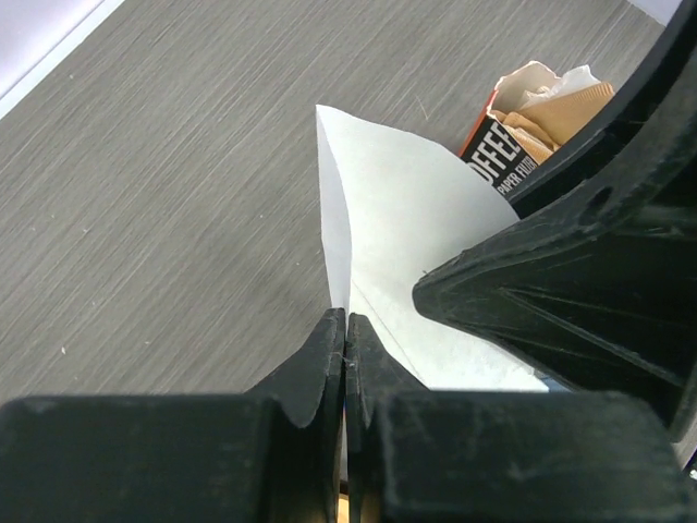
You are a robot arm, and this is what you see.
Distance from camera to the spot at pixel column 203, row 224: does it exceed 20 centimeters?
yep
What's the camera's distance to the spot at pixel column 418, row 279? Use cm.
15.7
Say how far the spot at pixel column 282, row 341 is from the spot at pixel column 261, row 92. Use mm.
248
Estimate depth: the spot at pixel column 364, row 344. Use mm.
110
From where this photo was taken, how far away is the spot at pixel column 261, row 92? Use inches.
18.6
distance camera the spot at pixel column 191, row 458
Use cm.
3.1
